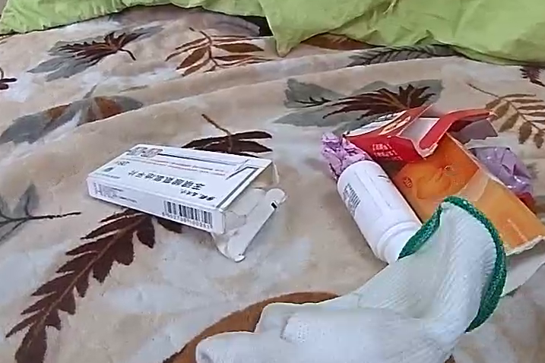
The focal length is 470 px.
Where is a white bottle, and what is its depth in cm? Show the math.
Position in the image: (376, 209)
Opposite edges: (356, 224), (399, 192)
Apparent size = √((399 − 356)² + (224 − 192)²) = 54 px
True size ≈ 3.0 cm
Distance from the camera = focal length × true size ÷ apparent size = 470 × 3.0 ÷ 54 = 26.1 cm
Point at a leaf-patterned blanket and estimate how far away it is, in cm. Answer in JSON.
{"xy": [19, 348], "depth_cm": 17.9}
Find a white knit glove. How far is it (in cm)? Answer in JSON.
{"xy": [353, 348], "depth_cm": 9.2}
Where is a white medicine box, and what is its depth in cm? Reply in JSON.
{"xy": [179, 187], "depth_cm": 24.5}
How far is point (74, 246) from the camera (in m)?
0.234
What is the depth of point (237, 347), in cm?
9.6
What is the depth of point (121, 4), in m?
0.520
